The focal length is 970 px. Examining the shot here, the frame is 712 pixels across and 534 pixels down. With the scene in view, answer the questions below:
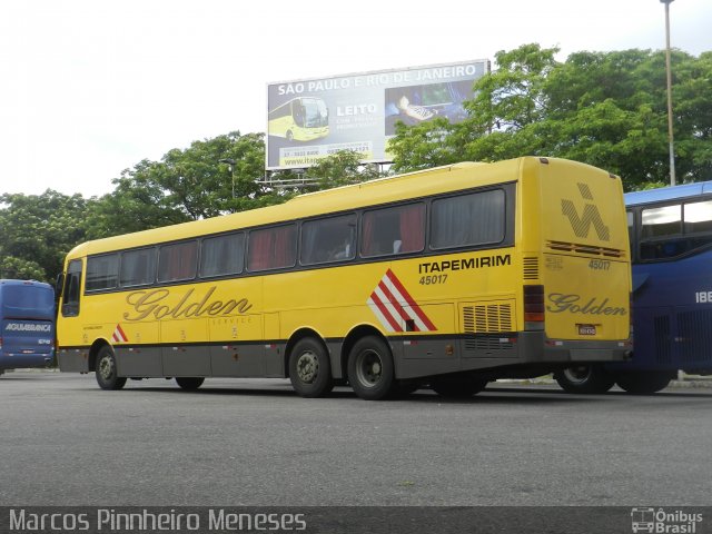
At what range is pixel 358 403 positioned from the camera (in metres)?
14.1

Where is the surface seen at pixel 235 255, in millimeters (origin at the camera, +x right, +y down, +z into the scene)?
(-2213, -214, 17703)

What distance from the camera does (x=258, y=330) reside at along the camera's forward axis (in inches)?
667

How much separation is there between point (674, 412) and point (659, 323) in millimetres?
4307

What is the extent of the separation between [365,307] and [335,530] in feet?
32.2

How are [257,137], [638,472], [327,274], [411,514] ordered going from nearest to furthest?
1. [411,514]
2. [638,472]
3. [327,274]
4. [257,137]

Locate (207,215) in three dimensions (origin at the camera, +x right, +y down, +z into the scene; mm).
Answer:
(-7860, -2738, 51094)

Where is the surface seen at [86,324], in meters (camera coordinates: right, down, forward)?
(-5.96, 1.26, 21.31)

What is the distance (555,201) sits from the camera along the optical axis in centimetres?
1309

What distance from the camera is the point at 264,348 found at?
16.8m

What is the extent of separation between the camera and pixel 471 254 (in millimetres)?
13422

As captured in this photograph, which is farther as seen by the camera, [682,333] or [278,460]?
[682,333]

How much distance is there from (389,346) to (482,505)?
879 centimetres

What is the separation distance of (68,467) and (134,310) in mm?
13027

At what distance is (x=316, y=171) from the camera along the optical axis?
1635 inches

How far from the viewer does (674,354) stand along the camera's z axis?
15.7 metres

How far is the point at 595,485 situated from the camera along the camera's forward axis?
20.3 ft

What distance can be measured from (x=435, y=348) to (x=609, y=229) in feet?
10.1

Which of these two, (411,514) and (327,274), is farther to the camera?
(327,274)

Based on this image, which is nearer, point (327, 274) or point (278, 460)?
point (278, 460)

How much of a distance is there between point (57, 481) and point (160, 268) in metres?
13.2

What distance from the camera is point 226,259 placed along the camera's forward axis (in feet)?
58.6

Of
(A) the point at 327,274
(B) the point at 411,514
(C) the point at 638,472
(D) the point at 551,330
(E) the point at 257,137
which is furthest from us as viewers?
(E) the point at 257,137
